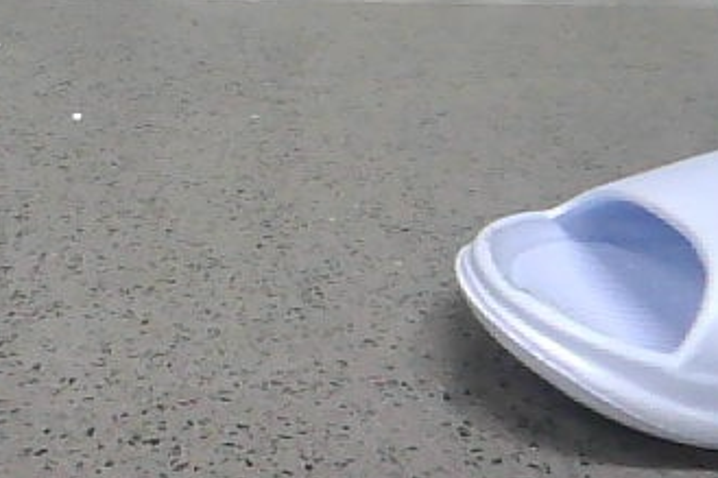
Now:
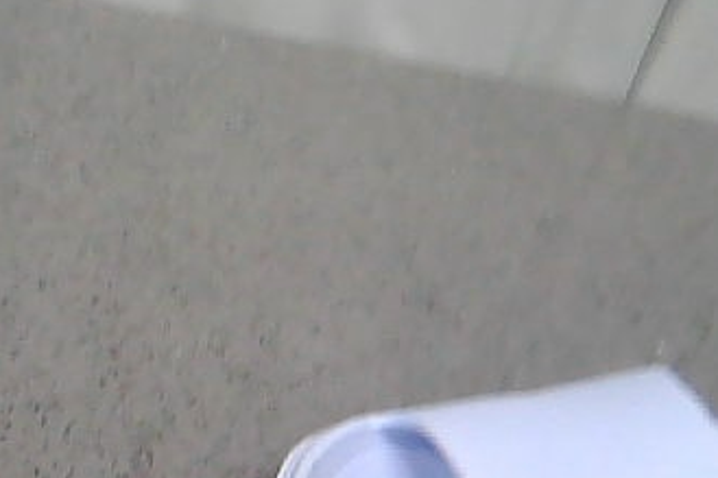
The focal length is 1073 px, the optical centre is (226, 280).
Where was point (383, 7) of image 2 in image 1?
out of view
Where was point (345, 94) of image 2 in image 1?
[457, 34]
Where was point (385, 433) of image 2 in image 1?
[563, 216]
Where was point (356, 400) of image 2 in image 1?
hidden
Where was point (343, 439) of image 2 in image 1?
[518, 224]
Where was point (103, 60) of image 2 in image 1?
[213, 37]
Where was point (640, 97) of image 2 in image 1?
out of view
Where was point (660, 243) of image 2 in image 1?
out of view
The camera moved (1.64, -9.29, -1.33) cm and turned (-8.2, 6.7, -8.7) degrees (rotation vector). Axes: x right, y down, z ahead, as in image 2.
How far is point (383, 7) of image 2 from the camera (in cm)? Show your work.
In image 1: out of view, so can't triangulate
Depth ≈ 59.0 cm
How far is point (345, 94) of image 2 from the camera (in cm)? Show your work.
In image 1: (457, 34)
Lens distortion: small
Without the rotation = (457, 34) rotated by (8.2, -6.7, 8.7) degrees = (382, -97)
Disparity in y = -97 - 94 = -191 px
Pixels from centre = -97 - 280 = -377 px
Depth = (focal length × move down - pixels from centre × move ahead) / disparity = (1073 × (-9.29) - (-377) × (-1.33)) / (-191) = (-9968.17 - 501.41) / (-191) = -10469.58 / (-191) = 54.8 cm
